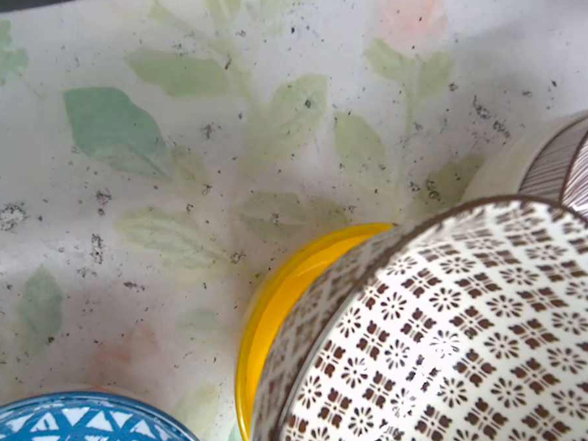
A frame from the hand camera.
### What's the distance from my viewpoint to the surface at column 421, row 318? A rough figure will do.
15 cm

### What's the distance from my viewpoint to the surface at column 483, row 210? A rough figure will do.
11 cm

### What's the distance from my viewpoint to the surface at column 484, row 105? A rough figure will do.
26 cm

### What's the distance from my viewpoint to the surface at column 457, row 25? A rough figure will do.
25 cm

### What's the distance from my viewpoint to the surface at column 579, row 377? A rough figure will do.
15 cm

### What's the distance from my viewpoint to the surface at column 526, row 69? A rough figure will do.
27 cm

